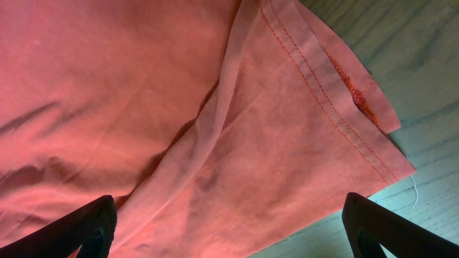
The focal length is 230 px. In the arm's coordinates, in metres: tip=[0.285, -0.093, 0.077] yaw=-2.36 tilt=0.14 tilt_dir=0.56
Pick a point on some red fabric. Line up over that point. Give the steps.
Red fabric: pixel (179, 110)
Spot straight below the gripper: (242, 132)
Error right in the picture ≈ -0.050 m
Error up in the picture ≈ 0.012 m
Picture right, in the arm's axes = (cos(yaw), sin(yaw)) = (cos(-2.36), sin(-2.36)) = (-0.710, -0.704)
Picture up, in the arm's axes = (-sin(yaw), cos(yaw)) = (0.704, -0.710)
Move = error right * picture right + error up * picture up = -0.050 * (-0.710, -0.704) + 0.012 * (0.704, -0.710) = (0.044, 0.027) m
Target = tip + move = (0.285, -0.093) + (0.044, 0.027) = (0.329, -0.066) m
Distance to move = sqrt(0.044^2 + 0.027^2) = 0.052 m
Lined up already (within 0.02 m)? 0.052 >= 0.02, so no
